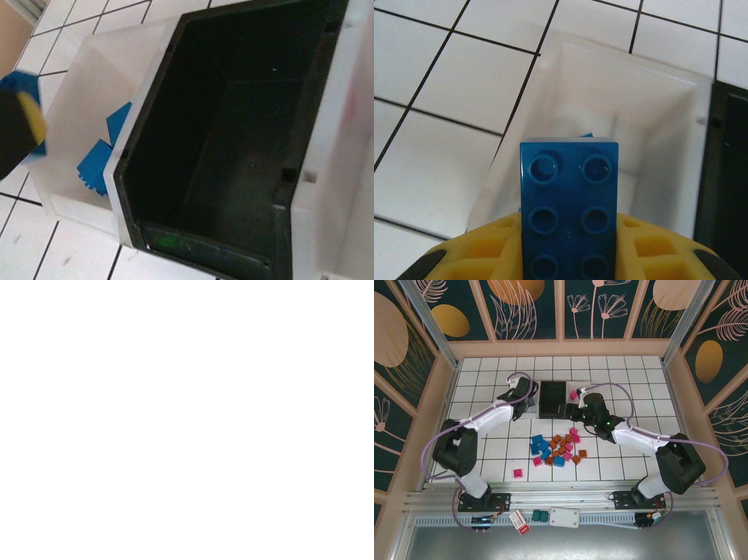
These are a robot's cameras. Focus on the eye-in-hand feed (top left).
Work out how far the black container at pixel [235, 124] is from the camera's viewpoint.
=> 28.7 cm.
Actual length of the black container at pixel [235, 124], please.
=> 18.1 cm.
